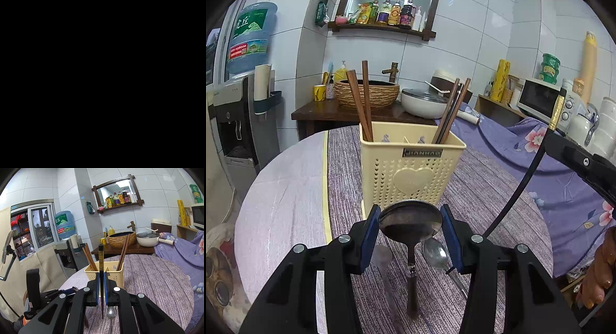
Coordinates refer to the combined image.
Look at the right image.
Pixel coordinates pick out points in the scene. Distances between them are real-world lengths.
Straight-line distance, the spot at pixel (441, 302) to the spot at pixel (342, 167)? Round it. 35 cm
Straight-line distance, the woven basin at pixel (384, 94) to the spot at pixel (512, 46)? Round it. 125 cm
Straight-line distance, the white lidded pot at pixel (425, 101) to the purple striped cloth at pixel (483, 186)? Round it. 53 cm
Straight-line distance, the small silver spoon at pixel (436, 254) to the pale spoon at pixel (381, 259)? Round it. 8 cm
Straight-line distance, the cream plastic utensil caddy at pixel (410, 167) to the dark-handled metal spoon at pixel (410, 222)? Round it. 11 cm
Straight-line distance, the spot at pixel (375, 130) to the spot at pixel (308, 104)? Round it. 86 cm
